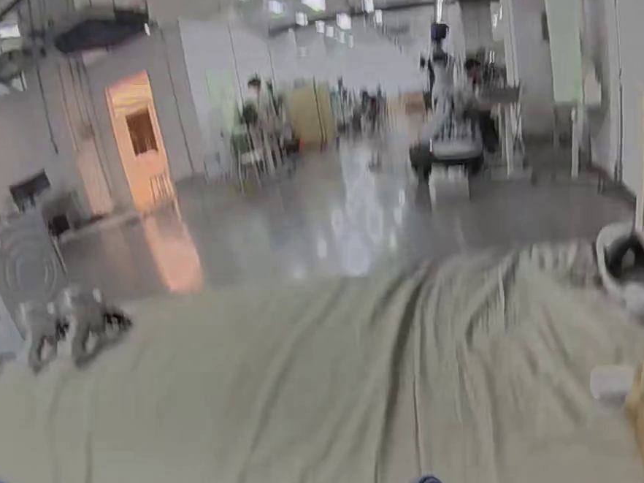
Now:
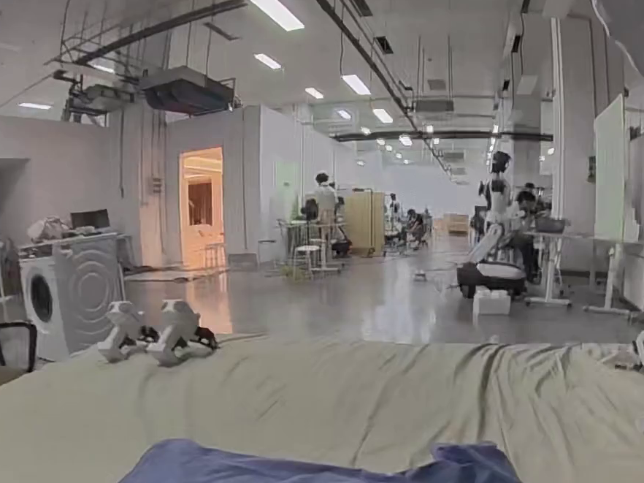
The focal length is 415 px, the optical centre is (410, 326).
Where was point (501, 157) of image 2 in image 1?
[439, 30]
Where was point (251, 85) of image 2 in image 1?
[165, 1]
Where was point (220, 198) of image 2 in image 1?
[157, 123]
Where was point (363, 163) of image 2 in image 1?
[305, 52]
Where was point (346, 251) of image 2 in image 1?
[297, 149]
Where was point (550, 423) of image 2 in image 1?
[479, 391]
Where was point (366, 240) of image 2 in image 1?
[316, 133]
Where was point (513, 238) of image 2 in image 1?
[467, 109]
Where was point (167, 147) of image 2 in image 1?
[91, 88]
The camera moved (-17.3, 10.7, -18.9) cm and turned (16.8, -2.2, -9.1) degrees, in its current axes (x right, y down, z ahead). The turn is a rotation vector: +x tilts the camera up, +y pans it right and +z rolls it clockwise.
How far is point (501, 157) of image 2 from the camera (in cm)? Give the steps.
In image 1: (439, 30)
Lens distortion: too large to triangulate
Depth ≈ 414.0 cm
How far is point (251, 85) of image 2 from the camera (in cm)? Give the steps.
In image 1: (165, 1)
Lens distortion: too large to triangulate
Depth ≈ 685.4 cm
